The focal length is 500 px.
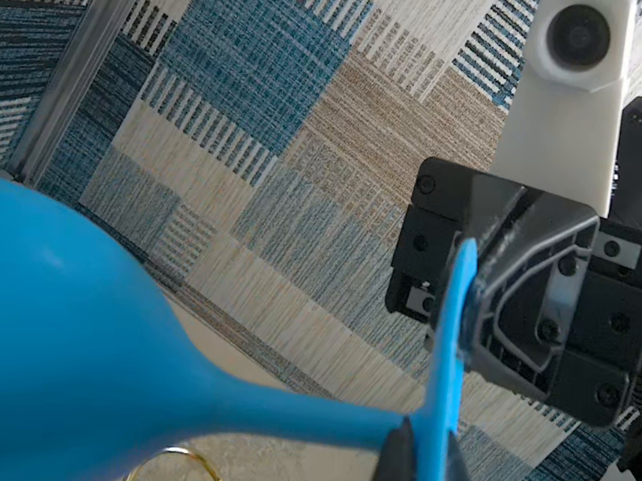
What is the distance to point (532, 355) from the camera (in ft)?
0.553

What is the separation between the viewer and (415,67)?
65.7 centimetres

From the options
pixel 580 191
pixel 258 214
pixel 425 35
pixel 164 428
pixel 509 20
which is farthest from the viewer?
pixel 258 214

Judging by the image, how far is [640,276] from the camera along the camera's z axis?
0.578ft

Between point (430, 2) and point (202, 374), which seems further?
point (430, 2)

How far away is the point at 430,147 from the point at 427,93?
0.073 meters

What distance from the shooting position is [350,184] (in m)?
0.745

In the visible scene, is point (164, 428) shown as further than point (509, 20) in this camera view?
No

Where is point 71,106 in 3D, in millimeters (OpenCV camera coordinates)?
(-357, -193, 819)

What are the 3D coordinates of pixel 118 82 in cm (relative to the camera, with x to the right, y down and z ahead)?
(-28.5, -22.3, 79.0)

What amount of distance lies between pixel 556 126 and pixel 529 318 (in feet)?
0.234

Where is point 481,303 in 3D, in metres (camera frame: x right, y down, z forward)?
(0.039, 0.014, 0.120)

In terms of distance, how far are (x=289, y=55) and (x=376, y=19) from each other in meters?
0.133

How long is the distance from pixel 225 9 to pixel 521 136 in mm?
614

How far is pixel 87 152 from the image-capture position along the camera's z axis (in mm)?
845

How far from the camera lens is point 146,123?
80.2cm

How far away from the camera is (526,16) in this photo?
0.590 meters

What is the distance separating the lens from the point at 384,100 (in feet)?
2.248

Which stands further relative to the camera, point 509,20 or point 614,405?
point 509,20

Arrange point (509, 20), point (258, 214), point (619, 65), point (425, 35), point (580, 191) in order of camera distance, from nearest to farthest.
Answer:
point (619, 65) → point (580, 191) → point (509, 20) → point (425, 35) → point (258, 214)

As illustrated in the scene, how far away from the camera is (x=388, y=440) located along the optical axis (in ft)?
0.303

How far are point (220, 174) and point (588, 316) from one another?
26.66 inches

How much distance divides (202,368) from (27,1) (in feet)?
2.240
